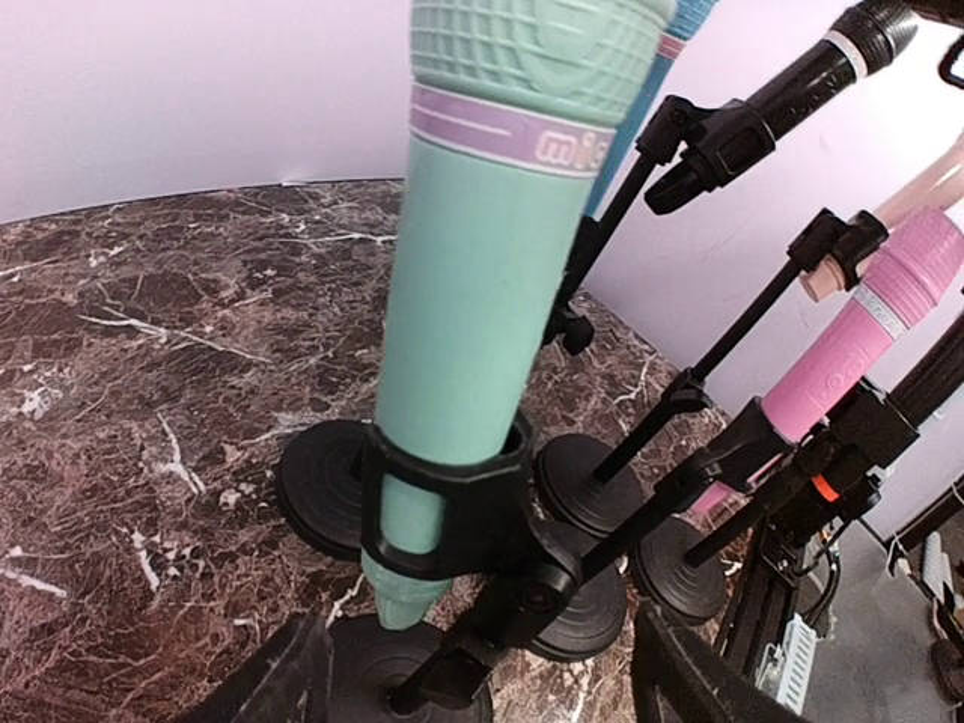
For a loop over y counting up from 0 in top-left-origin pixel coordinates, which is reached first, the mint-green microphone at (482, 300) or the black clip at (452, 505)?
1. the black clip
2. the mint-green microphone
2. the mint-green microphone
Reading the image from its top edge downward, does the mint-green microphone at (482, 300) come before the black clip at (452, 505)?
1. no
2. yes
2. yes
